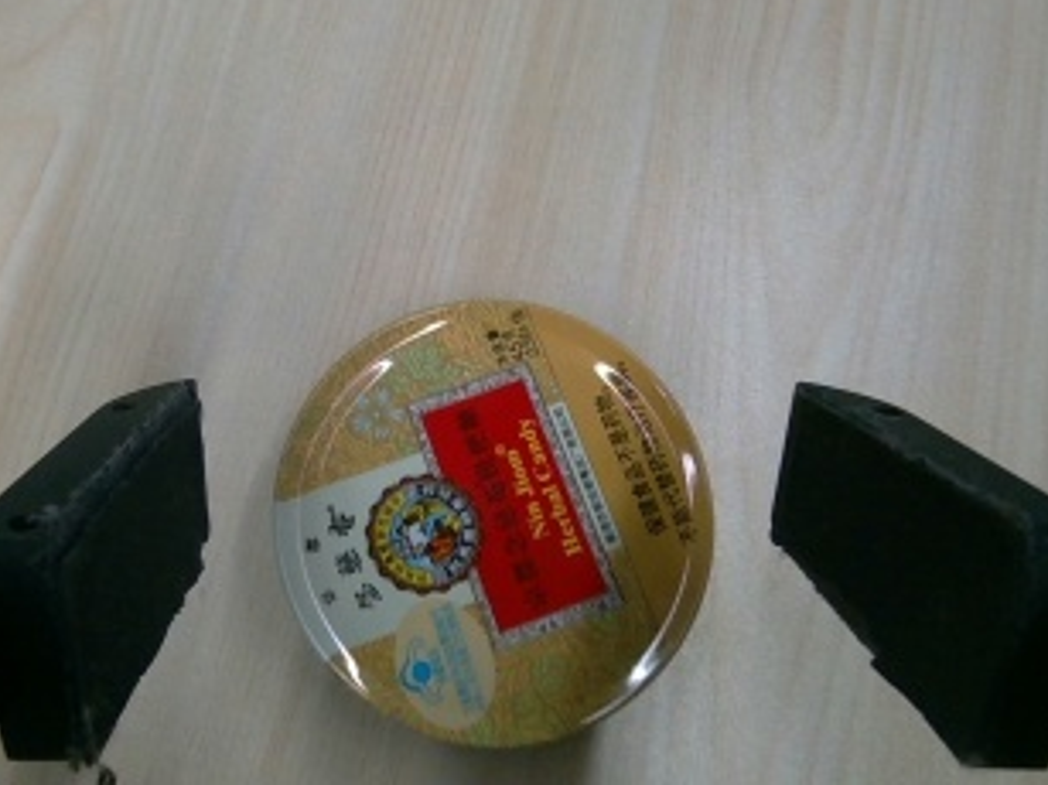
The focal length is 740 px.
Input: What's the minimum gripper opening that fits around the round balm tin at (493, 503) (metres)?
Output: 0.069 m
